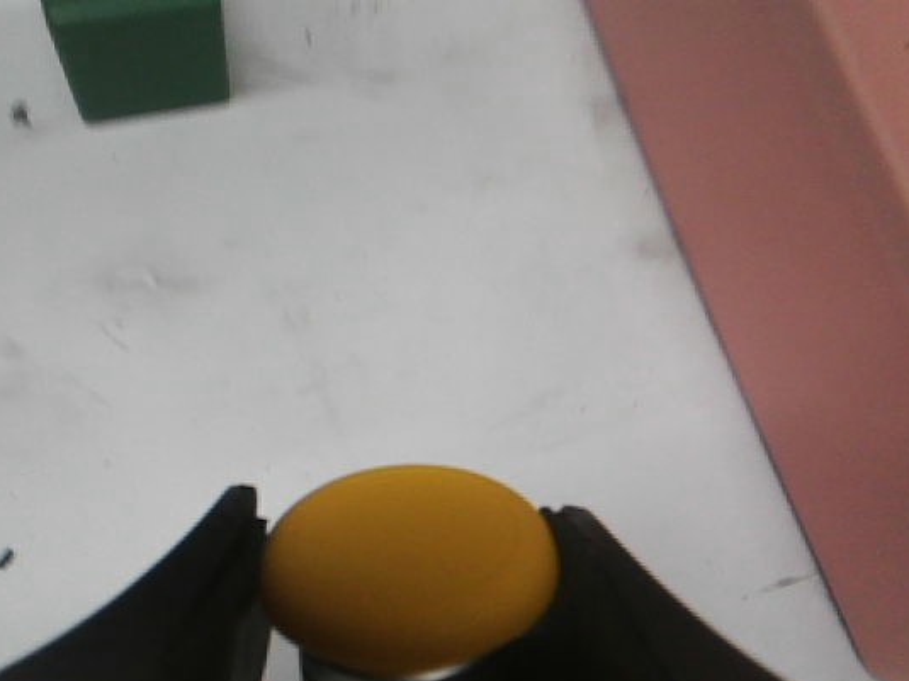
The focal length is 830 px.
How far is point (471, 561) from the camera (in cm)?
10.4
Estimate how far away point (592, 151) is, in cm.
30.6
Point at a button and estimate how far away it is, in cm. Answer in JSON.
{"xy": [412, 569], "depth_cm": 10.3}
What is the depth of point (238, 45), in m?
0.300
